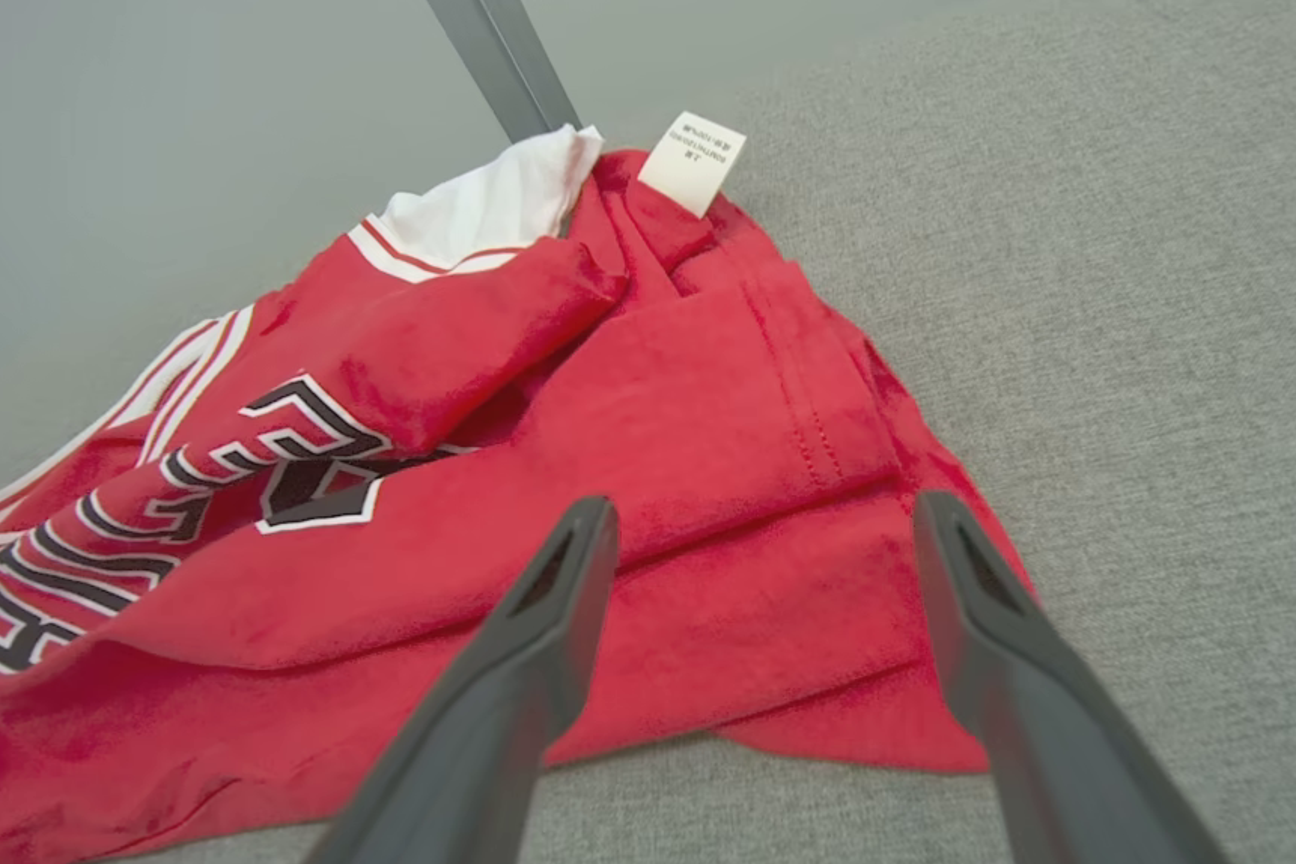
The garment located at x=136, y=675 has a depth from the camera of 8 inches.
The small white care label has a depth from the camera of 10 inches.
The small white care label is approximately 1 inch in width.
